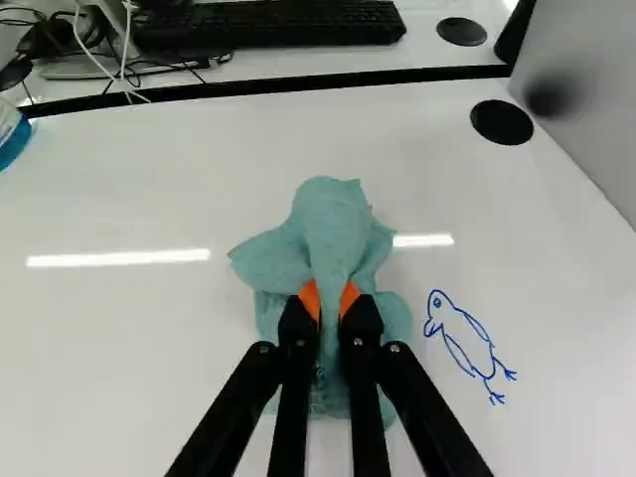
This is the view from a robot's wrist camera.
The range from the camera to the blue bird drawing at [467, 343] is 23.4 cm.
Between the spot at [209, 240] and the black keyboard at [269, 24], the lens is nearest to the spot at [209, 240].
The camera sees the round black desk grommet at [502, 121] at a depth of 34.1 cm.
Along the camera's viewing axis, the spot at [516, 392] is 21.8 cm out.
